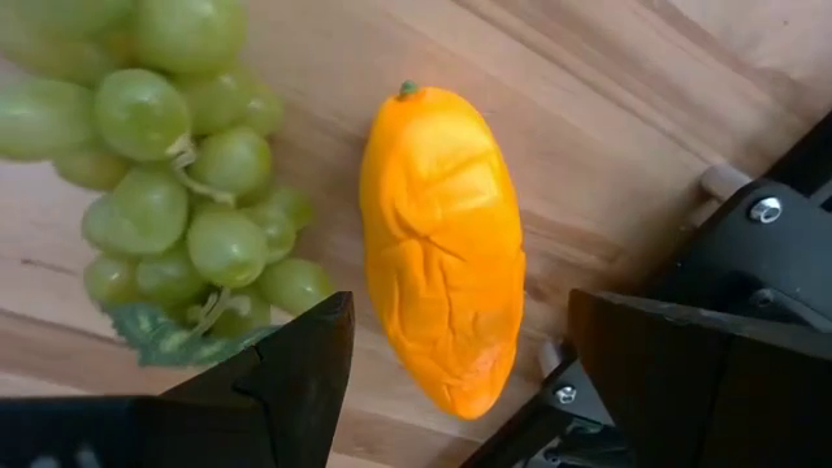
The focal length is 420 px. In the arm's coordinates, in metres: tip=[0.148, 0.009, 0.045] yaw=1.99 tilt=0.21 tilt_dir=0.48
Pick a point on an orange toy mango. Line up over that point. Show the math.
Orange toy mango: pixel (442, 247)
Where the gripper would land: (461, 288)
Offset right in the image ~ -0.005 m
Offset up in the image ~ 0.011 m
Image right, in the arm's axes = (cos(yaw), sin(yaw)) = (cos(1.99), sin(1.99)) = (-0.407, 0.913)
Image up, in the arm's axes = (-sin(yaw), cos(yaw)) = (-0.913, -0.407)
Move = offset right * image right + offset up * image up = -0.005 * (-0.407, 0.913) + 0.011 * (-0.913, -0.407) = (-0.008, -0.009) m
Goal = tip + move = (0.148, 0.009) + (-0.008, -0.009) = (0.140, 0.000) m
Length of the move = sqrt((-0.008)**2 + (-0.009)**2) = 0.012 m
Lined up before the move (within 0.02 m)? 0.012 < 0.02, so yes
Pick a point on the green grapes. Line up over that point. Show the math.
Green grapes: pixel (183, 170)
Where the gripper would land: (461, 288)
Offset right in the image ~ -0.069 m
Offset up in the image ~ 0.032 m
Image right, in the arm's axes = (cos(yaw), sin(yaw)) = (cos(1.99), sin(1.99)) = (-0.407, 0.913)
Image up, in the arm's axes = (-sin(yaw), cos(yaw)) = (-0.913, -0.407)
Move = offset right * image right + offset up * image up = -0.069 * (-0.407, 0.913) + 0.032 * (-0.913, -0.407) = (-0.001, -0.076) m
Goal = tip + move = (0.148, 0.009) + (-0.001, -0.076) = (0.147, -0.067) m
Length of the move = sqrt((-0.001)**2 + (-0.076)**2) = 0.076 m
Lined up before the move (within 0.02 m)? 0.076 >= 0.02, so no
